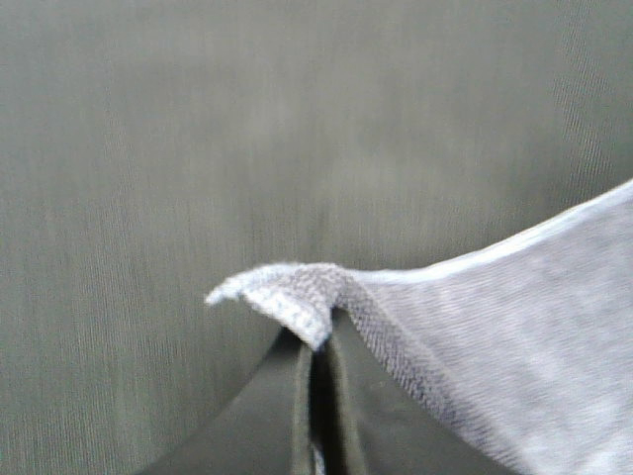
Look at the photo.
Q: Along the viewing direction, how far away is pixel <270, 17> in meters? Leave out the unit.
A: 0.311
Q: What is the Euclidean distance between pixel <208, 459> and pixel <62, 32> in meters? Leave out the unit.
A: 0.325
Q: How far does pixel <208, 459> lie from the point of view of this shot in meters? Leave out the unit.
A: 0.061
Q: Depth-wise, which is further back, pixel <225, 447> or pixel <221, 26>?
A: pixel <221, 26>
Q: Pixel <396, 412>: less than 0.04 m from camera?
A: No.
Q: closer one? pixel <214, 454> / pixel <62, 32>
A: pixel <214, 454>
